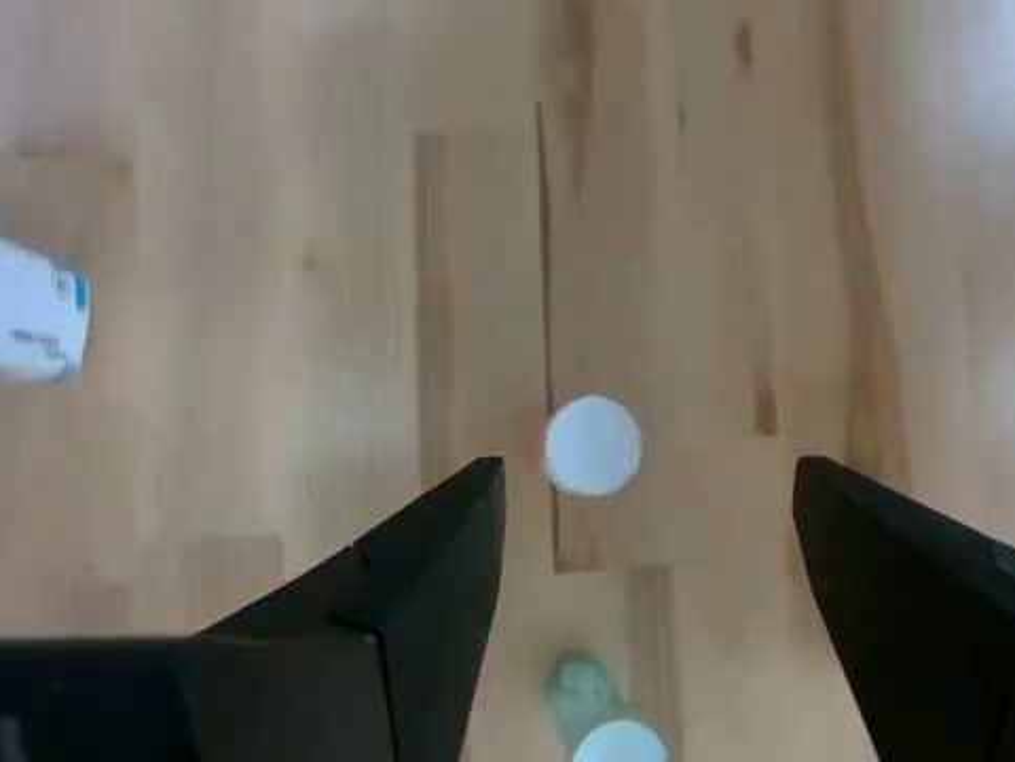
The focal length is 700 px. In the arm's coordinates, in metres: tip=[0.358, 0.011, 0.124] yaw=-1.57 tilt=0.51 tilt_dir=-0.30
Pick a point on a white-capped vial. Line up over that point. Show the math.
White-capped vial: pixel (595, 447)
Where the gripper would land: (596, 486)
Offset right in the picture ≈ -0.001 m
Offset up in the picture ≈ 0.010 m
Picture right, in the arm's axes = (cos(yaw), sin(yaw)) = (cos(-1.57), sin(-1.57)) = (0.001, -1.000)
Picture up, in the arm's axes = (-sin(yaw), cos(yaw)) = (1.000, 0.001)
Move = offset right × picture right + offset up × picture up = -0.001 × (0.001, -1.000) + 0.010 × (1.000, 0.001) = (0.010, 0.001) m
New position = tip + move = (0.358, 0.011) + (0.010, 0.001) = (0.368, 0.012) m
Distance to move = √(0.010² + 0.001²) = 0.010 m
Already lined up (within 0.02 m)? 0.010 < 0.02, so yes
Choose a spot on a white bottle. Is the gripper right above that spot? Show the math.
White bottle: pixel (7, 303)
Where the gripper would land: (596, 486)
Offset right in the picture ≈ -0.150 m
Offset up in the picture ≈ 0.044 m
Picture right, in the arm's axes = (cos(yaw), sin(yaw)) = (cos(-1.57), sin(-1.57)) = (0.001, -1.000)
Picture up, in the arm's axes = (-sin(yaw), cos(yaw)) = (1.000, 0.001)
Move = offset right × picture right + offset up × picture up = -0.150 × (0.001, -1.000) + 0.044 × (1.000, 0.001) = (0.044, 0.150) m
New position = tip + move = (0.358, 0.011) + (0.044, 0.150) = (0.402, 0.161) m
Distance to move = √(0.044² + 0.150²) = 0.156 m
Lined up (within 0.02 m)? 0.156 ≥ 0.02, so no
